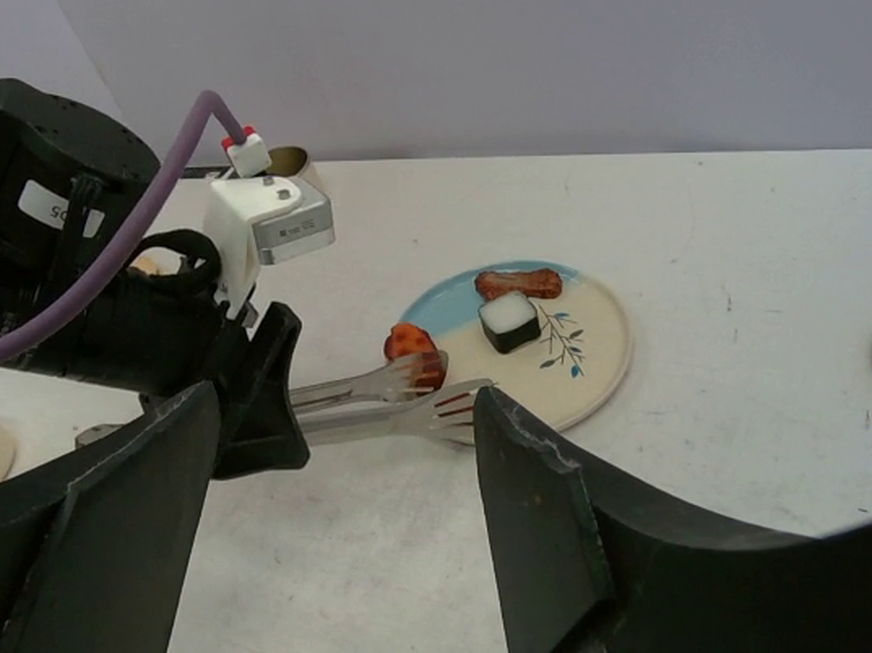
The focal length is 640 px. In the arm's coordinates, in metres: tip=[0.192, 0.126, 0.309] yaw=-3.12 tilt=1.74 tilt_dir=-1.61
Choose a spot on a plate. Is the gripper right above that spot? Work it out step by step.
Plate: pixel (562, 374)
Spot straight below the gripper: below the image
Offset right in the image ≈ 0.076 m
Offset up in the image ≈ 0.258 m
Image right, in the arm's axes = (cos(yaw), sin(yaw)) = (cos(-3.12), sin(-3.12)) = (-1.000, -0.022)
Image up, in the arm's axes = (-sin(yaw), cos(yaw)) = (0.022, -1.000)
Move = offset right * image right + offset up * image up = 0.076 * (-1.000, -0.022) + 0.258 * (0.022, -1.000) = (-0.070, -0.260) m
New position = tip + move = (0.192, 0.126) + (-0.070, -0.260) = (0.122, -0.134) m
Length of the move = sqrt((-0.070)^2 + (-0.260)^2) = 0.269 m
Lined up (within 0.02 m)? 0.269 >= 0.02, so no
